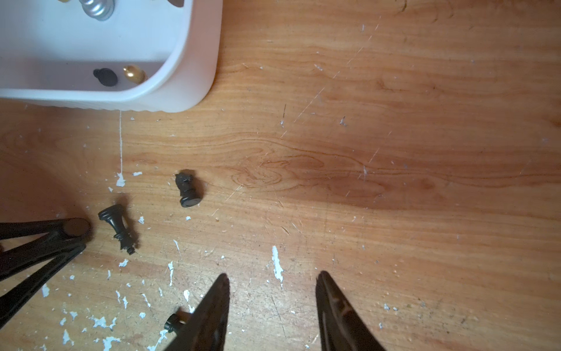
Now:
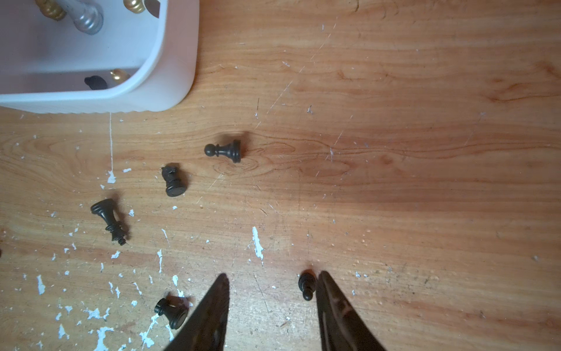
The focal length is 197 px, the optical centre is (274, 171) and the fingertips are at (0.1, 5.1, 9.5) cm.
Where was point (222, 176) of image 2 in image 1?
[241, 188]
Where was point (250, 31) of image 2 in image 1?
[279, 27]
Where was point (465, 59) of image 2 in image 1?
[528, 75]
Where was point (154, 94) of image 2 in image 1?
[173, 96]
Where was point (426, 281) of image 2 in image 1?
[463, 321]
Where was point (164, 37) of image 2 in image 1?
[188, 34]
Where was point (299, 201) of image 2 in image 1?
[325, 222]
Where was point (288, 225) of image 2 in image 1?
[312, 248]
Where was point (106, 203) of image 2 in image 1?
[114, 209]
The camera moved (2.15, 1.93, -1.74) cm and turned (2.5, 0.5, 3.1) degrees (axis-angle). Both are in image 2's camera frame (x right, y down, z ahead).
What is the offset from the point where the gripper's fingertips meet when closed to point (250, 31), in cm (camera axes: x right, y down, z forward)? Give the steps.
In image 1: (279, 27)
Lens distortion: small
Without the rotation = (279, 27) rotated by (-2.5, -0.5, -3.1) degrees = (270, 40)
Shift in x = 270 - 250 = 20 px
Pixels from centre = 270 - 274 = -4 px
Depth = (focal length * move right - pixels from centre * move ahead) / shift = (197 * 2.15 - (-4) * (-1.74)) / 20 = (423.55 - 6.96) / 20 = 416.59 / 20 = 20.8 cm
Right of the camera ~ -2.5 cm
Down from the camera ~ -13.7 cm
From the fingertips = (right, down, depth) - fingertips = (-2.5, -13.7, 20.8) - (0.1, 5.1, 9.5) = (-2.6, -18.8, 11.3) cm
Between the fingers? no
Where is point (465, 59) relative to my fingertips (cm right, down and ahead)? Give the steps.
In image 1: (528, 75)
Lens distortion: small
Without the rotation = (528, 75) rotated by (-2.5, -0.5, -3.1) degrees = (513, 73)
Shift in x = 513 - 465 = 48 px
Pixels from centre = 513 - 274 = 239 px
Depth = (focal length * move right - pixels from centre * move ahead) / shift = (197 * 2.15 - 239 * (-1.74)) / 48 = (423.55 - (-415.86)) / 48 = 839.41 / 48 = 17.5 cm
Right of the camera ~ 17.1 cm
Down from the camera ~ -9.3 cm
From the fingertips = (right, down, depth) - fingertips = (17.1, -9.3, 17.5) - (0.1, 5.1, 9.5) = (17.0, -14.4, 8.0) cm
Between the fingers? no
